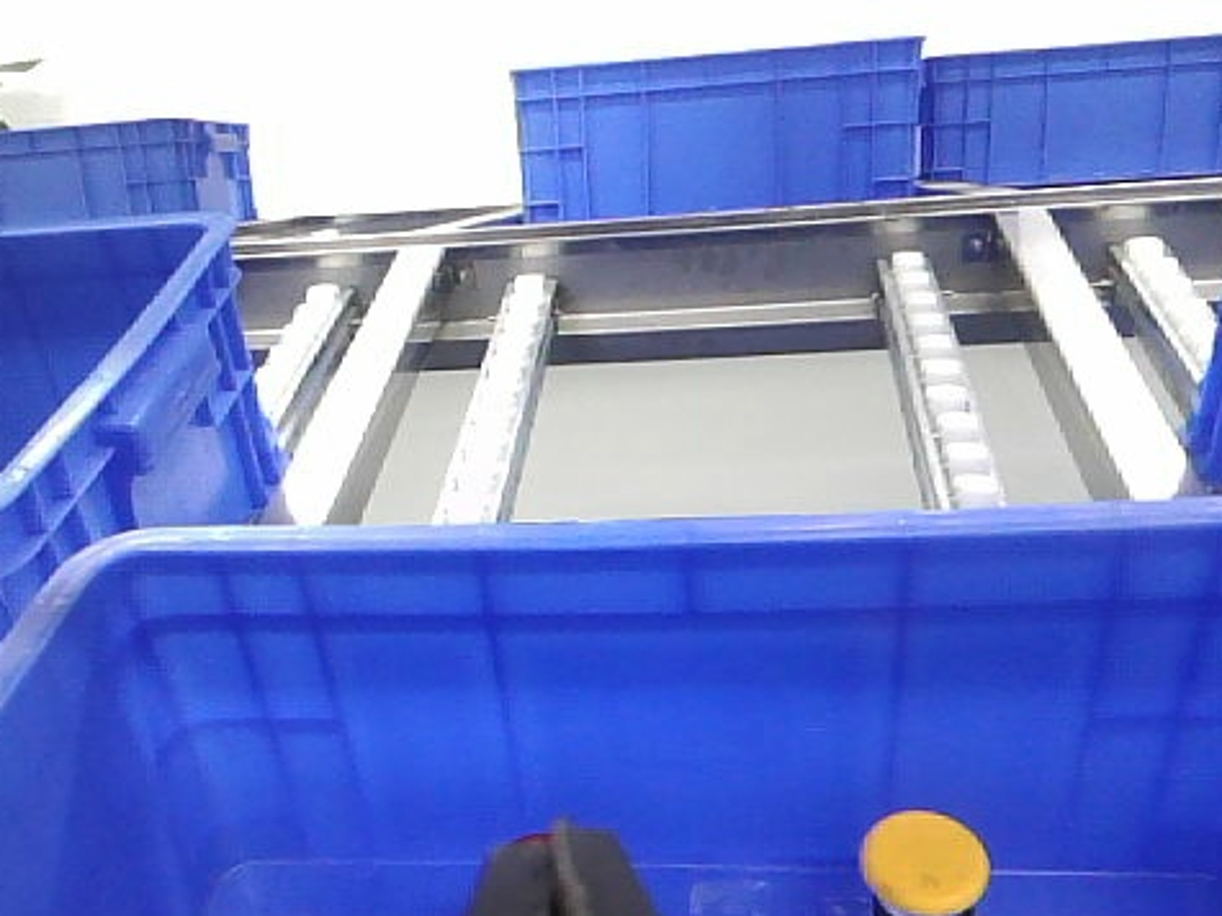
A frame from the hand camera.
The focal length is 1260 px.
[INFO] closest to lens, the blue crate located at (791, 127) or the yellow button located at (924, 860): yellow button
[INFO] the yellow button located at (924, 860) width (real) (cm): 3.8
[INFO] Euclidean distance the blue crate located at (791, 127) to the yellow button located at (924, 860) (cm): 112.7
